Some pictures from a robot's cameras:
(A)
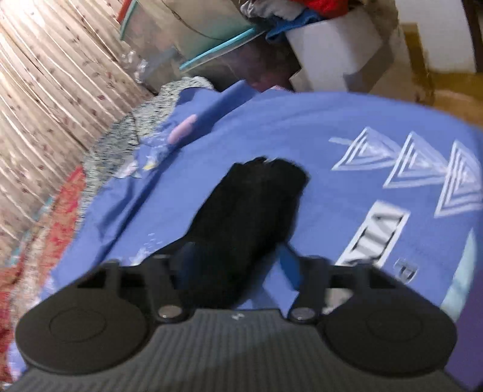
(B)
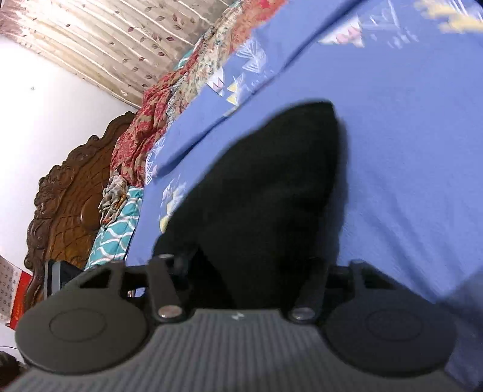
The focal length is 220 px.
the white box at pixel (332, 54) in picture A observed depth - 0.303 meters
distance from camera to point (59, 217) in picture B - 0.866 meters
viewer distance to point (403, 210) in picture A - 0.158 meters
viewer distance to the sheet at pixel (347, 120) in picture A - 0.262 meters
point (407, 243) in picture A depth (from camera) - 0.141 meters
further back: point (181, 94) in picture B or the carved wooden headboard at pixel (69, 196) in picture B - the carved wooden headboard at pixel (69, 196) in picture B
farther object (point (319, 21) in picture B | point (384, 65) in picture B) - point (319, 21) in picture B
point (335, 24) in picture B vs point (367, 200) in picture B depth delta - 0.133 meters
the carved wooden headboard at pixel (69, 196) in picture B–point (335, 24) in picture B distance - 1.255 meters
